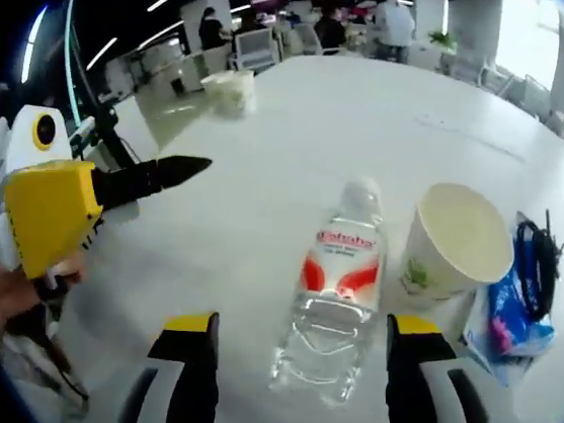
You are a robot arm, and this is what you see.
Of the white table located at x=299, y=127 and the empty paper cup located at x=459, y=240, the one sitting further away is the white table.
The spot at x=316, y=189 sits 9 in from the camera.
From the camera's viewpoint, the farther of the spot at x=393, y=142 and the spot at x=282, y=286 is the spot at x=393, y=142.
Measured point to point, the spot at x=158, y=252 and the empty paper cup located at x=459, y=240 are 11 in apart.
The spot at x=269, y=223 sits 8 in from the camera.
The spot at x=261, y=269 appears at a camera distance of 7 in.
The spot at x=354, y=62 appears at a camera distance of 25 in.
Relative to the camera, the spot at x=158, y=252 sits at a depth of 8 in.
